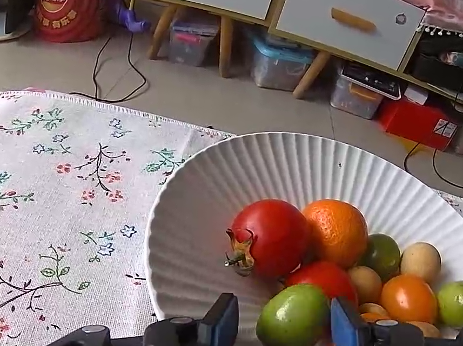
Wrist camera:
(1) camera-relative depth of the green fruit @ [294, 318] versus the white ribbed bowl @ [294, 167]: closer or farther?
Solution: closer
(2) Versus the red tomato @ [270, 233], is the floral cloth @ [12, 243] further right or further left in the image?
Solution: left
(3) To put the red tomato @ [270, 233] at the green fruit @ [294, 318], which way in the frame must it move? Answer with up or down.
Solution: down
